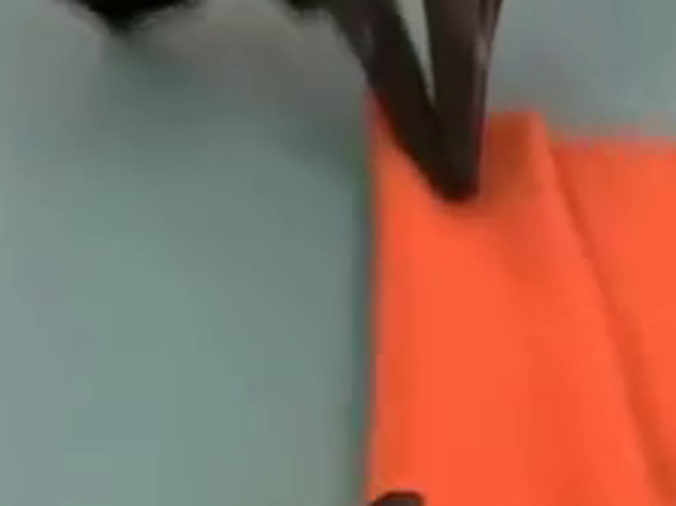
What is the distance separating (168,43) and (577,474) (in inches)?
7.39

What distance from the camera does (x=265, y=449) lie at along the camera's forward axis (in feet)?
0.647

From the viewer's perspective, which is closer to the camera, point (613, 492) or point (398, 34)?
point (613, 492)

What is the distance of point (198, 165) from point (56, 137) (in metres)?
0.036

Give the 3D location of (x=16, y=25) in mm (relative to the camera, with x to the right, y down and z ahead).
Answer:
(-90, -64, 310)

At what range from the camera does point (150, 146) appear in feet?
0.886

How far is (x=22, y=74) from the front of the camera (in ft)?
0.956

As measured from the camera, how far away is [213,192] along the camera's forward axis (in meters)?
0.258

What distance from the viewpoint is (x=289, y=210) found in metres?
0.255

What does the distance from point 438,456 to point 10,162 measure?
5.36 inches

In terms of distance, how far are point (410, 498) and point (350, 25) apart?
180 mm

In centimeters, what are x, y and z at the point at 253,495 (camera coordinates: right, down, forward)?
(-1.6, 4.7, 18.9)

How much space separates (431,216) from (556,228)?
0.102 feet

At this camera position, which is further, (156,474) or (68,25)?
(68,25)

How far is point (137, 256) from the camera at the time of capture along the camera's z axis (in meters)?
0.239

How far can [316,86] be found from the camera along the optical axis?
0.299 m

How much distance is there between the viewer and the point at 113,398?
205 mm

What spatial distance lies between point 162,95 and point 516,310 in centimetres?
12.4

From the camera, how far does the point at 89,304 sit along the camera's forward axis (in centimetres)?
22.5

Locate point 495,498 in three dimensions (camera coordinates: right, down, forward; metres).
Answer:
(0.030, 0.047, 0.181)

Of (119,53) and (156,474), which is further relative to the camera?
(119,53)
